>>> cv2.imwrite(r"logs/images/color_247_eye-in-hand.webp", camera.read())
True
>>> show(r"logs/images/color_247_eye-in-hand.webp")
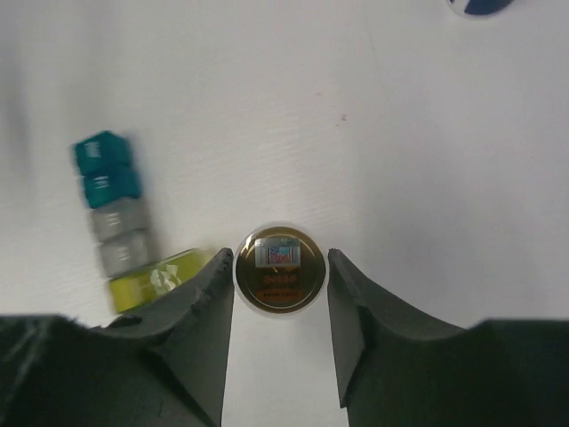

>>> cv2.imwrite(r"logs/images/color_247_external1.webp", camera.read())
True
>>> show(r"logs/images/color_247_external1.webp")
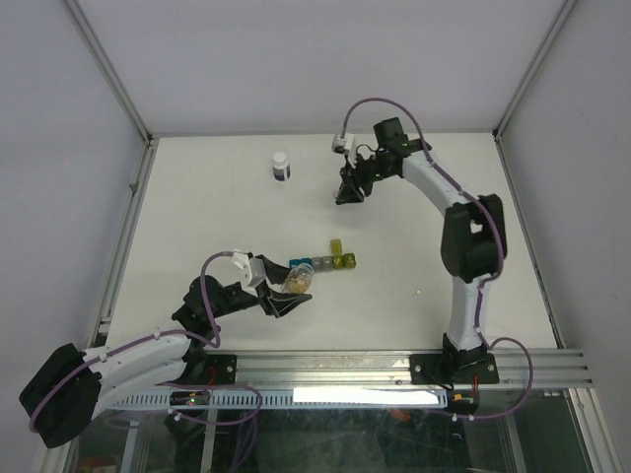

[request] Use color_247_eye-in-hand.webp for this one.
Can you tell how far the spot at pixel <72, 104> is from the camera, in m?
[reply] 0.309
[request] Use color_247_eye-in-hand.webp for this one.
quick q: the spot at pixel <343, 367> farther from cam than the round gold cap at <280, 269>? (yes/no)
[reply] No.
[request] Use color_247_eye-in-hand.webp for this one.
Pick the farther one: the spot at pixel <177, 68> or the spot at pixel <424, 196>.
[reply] spot at pixel <177, 68>
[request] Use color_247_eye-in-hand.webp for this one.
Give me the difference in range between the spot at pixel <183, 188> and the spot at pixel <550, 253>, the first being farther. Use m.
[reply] 0.051
